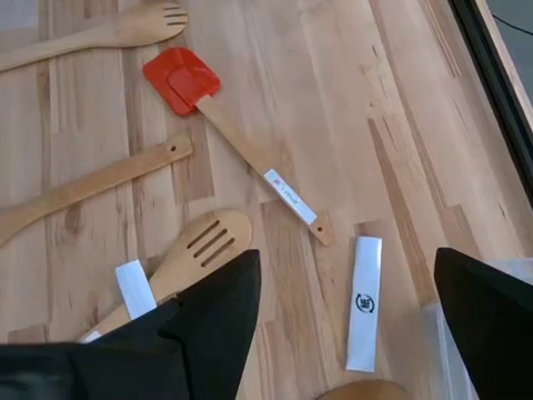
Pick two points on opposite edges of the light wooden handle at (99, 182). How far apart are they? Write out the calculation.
True size: about 18.5 cm
Endpoints: (29, 213), (190, 142)
Size in the image = sqrt((190 - 29)^2 + (213 - 142)^2) = 176 px
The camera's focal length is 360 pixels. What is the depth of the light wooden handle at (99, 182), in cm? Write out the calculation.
Depth = focal length * true size / size in the image = 360 * 18.5 / 176 = 37.8 cm
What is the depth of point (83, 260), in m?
0.368
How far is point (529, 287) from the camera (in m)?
0.079
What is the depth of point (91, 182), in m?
0.387
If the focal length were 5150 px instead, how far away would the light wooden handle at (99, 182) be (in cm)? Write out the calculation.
Depth = focal length * true size / size in the image = 5150 * 18.5 / 176 = 541.3 cm
